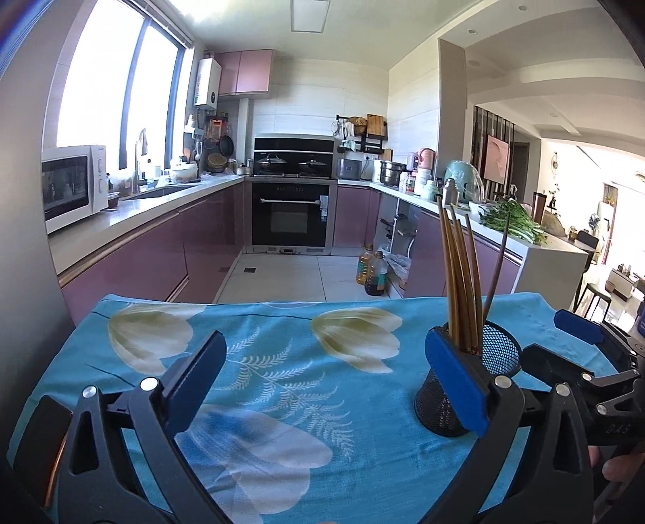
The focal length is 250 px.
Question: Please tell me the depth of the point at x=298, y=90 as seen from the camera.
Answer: About 236.2 cm from the camera.

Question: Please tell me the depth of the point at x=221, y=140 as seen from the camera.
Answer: About 234.9 cm from the camera.

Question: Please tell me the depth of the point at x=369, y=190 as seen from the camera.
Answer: About 235.2 cm from the camera.

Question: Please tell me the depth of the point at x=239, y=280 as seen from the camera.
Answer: About 196.4 cm from the camera.

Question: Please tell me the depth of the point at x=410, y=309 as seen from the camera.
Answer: About 38.0 cm from the camera.

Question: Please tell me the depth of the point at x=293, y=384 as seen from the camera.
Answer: About 24.4 cm from the camera.

